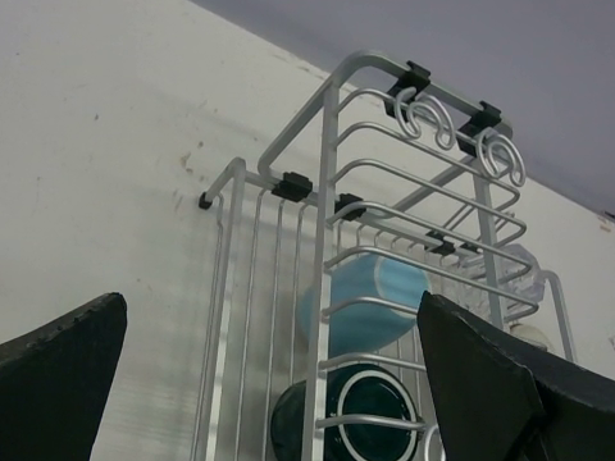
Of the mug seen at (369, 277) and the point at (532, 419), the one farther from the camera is the mug seen at (369, 277).
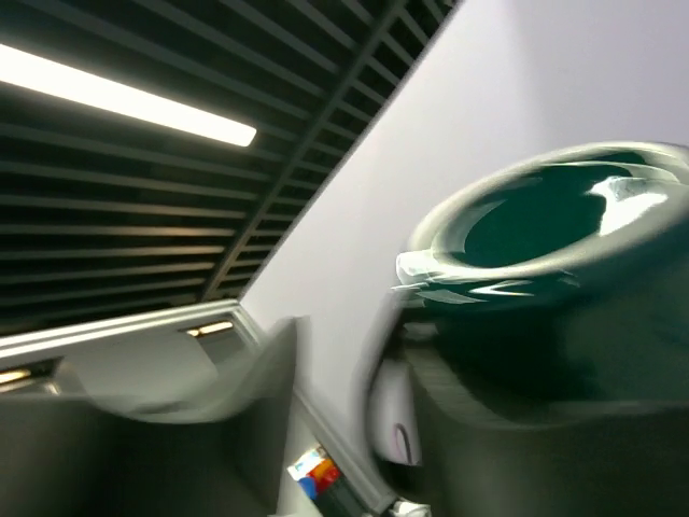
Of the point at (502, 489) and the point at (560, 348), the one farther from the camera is the point at (560, 348).
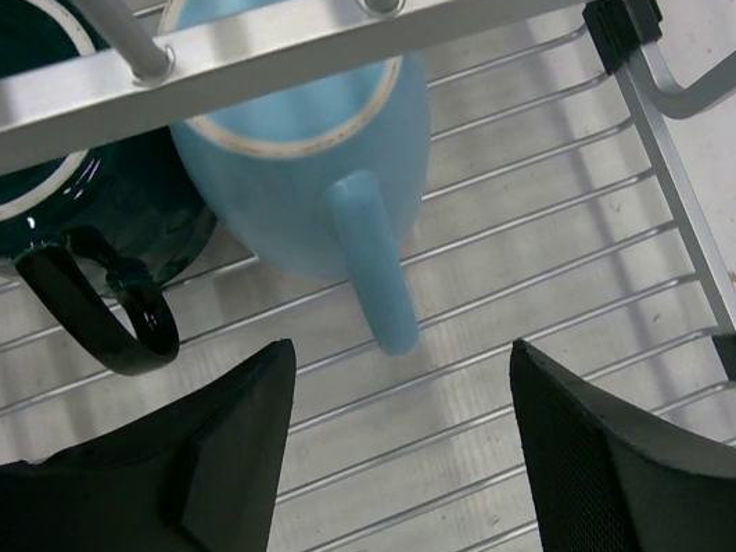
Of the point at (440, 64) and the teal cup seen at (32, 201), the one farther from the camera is the point at (440, 64).
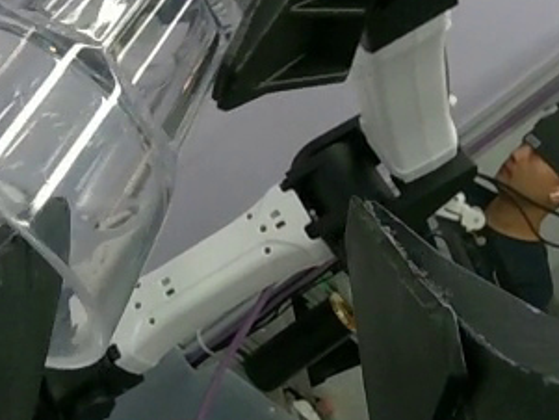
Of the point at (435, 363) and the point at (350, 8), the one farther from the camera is the point at (350, 8).
